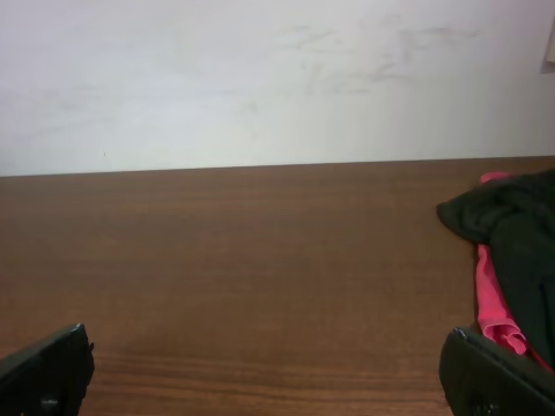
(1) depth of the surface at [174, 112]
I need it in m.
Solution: Around 0.594 m.
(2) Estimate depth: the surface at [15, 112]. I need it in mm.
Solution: That's 605 mm.
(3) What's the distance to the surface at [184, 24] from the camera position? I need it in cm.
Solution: Somewhere near 53.1 cm.
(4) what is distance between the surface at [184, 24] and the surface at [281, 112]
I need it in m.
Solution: Estimated: 0.189 m.
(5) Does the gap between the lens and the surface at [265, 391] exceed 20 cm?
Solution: yep
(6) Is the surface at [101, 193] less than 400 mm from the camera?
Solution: nope
